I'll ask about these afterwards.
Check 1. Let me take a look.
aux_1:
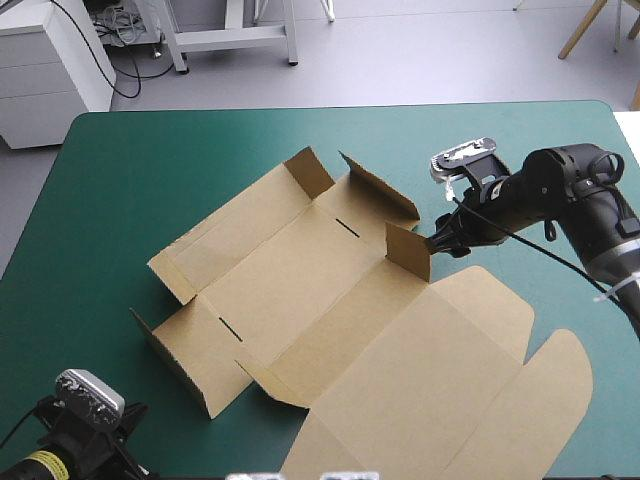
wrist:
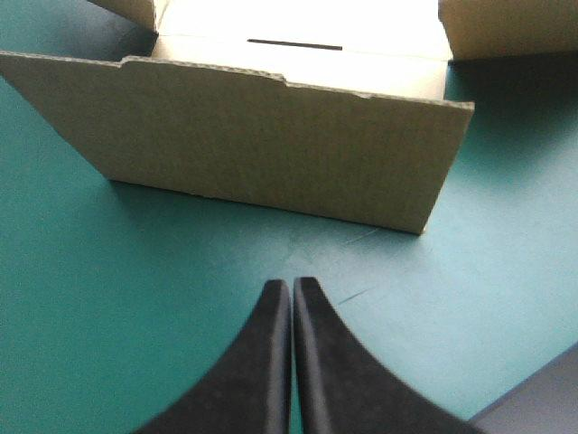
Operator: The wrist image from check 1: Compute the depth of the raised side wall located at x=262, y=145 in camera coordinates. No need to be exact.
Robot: 18 cm
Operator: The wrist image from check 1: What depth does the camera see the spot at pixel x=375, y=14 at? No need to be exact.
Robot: 28 cm
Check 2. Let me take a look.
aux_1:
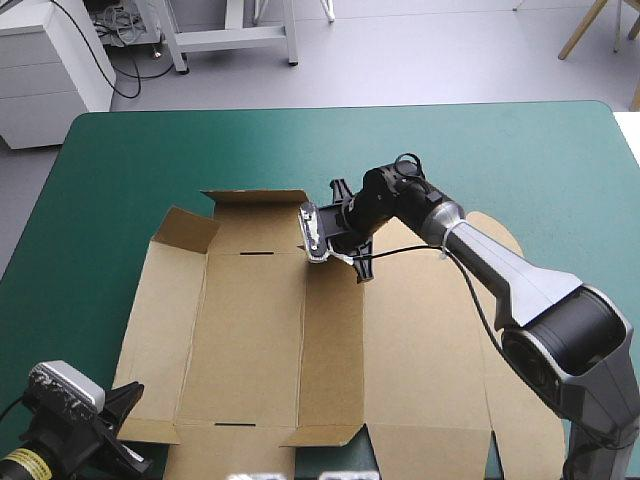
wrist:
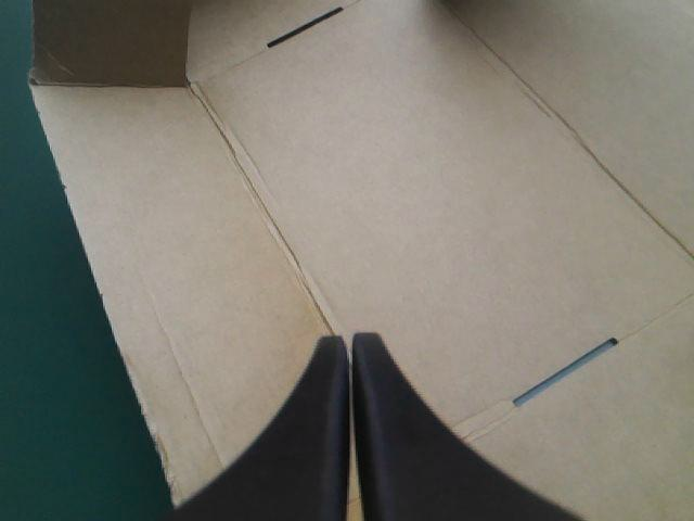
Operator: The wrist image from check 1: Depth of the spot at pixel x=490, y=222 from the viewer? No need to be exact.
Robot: 22 cm
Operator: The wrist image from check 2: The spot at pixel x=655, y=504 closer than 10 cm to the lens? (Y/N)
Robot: N
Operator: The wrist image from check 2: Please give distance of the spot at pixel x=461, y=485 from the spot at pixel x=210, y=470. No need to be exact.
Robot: 18 cm
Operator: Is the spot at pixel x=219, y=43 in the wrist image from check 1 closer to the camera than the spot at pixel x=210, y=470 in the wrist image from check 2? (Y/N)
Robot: N
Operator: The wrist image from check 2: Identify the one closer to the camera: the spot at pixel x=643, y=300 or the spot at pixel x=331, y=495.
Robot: The spot at pixel x=331, y=495
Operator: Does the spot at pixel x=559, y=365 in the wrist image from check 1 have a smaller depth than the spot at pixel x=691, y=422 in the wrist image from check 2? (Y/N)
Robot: Y
